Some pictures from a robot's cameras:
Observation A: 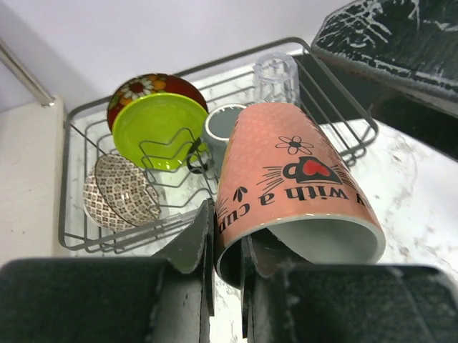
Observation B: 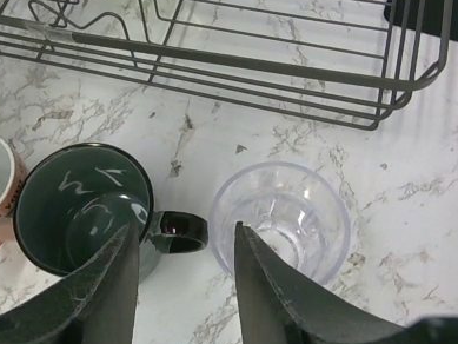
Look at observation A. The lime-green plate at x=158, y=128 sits 42.2 centimeters from the camera.
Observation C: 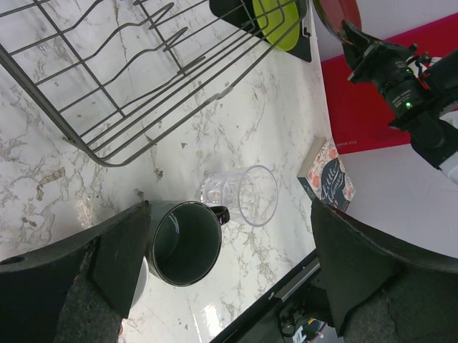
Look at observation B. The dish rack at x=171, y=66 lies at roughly 42.2 centimeters from the camera.
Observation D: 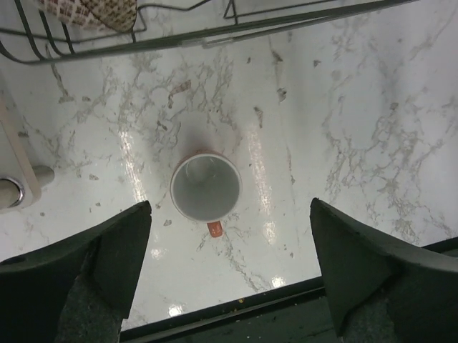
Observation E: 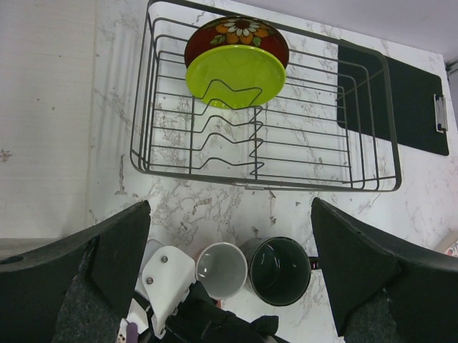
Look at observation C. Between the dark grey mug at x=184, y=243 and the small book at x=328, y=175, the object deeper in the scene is the small book.
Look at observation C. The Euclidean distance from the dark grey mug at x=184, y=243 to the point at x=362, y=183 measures 57.7 centimeters.
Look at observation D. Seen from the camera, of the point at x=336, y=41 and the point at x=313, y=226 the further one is the point at x=336, y=41.
